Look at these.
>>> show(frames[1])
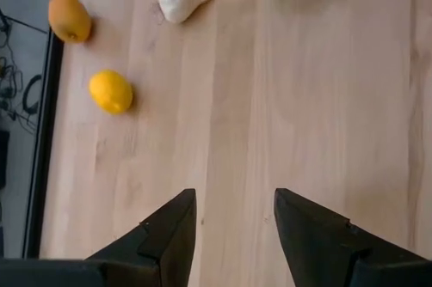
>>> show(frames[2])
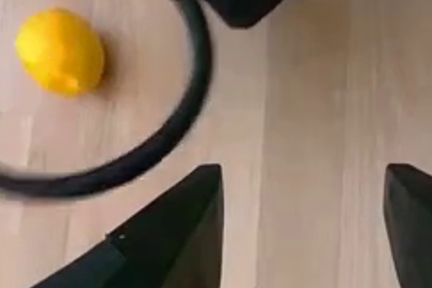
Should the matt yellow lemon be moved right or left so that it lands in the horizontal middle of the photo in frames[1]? Right
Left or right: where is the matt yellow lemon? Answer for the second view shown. Left
